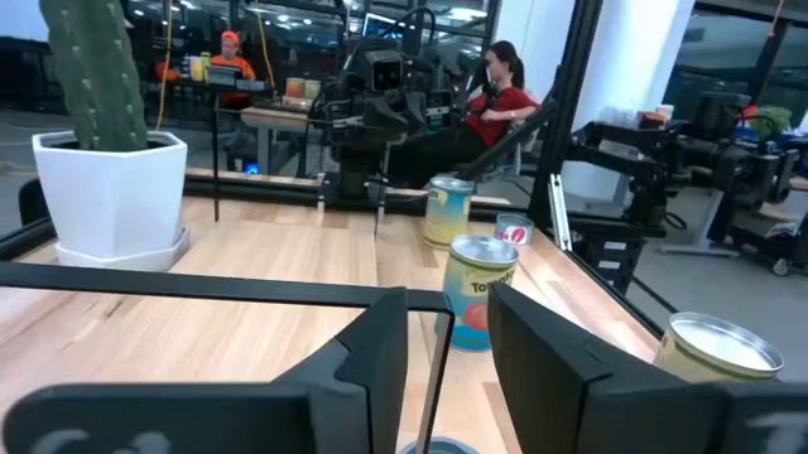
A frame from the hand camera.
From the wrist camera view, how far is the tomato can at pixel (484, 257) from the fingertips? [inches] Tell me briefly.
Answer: approx 10.8in
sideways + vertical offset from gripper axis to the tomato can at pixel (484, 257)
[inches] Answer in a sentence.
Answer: It's 2.3in to the right and 3.8in down.
